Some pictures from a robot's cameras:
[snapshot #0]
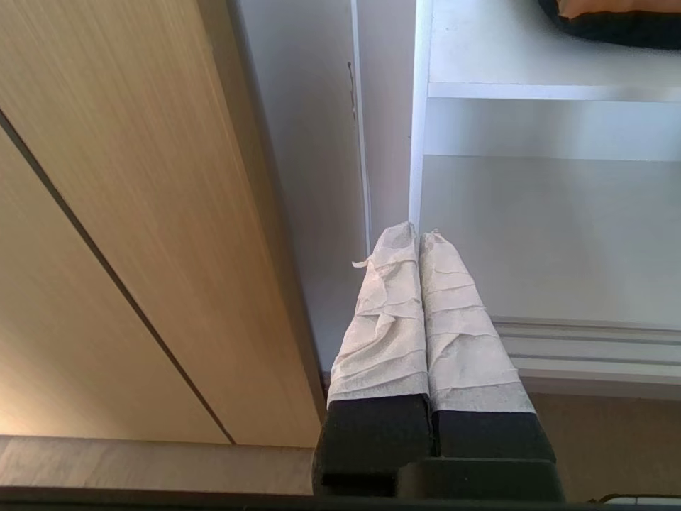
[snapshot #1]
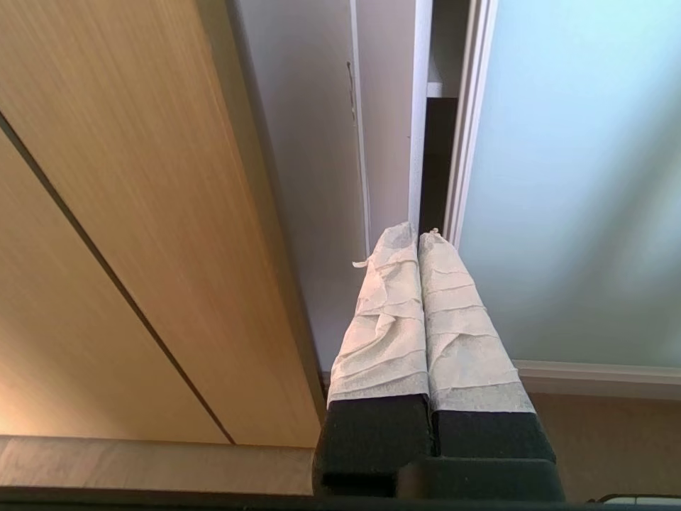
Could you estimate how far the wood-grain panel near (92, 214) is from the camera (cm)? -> 32.2 cm
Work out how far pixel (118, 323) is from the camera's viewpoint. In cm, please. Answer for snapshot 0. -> 41.6 cm
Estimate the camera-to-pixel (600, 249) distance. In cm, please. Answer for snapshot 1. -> 54.5 cm
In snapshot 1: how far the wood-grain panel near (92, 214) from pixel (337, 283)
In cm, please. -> 31.5 cm
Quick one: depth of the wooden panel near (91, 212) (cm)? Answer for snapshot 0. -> 32.1 cm
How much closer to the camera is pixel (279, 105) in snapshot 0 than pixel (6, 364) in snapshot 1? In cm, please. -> 10.5 cm
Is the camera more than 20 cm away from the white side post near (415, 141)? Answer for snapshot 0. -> yes
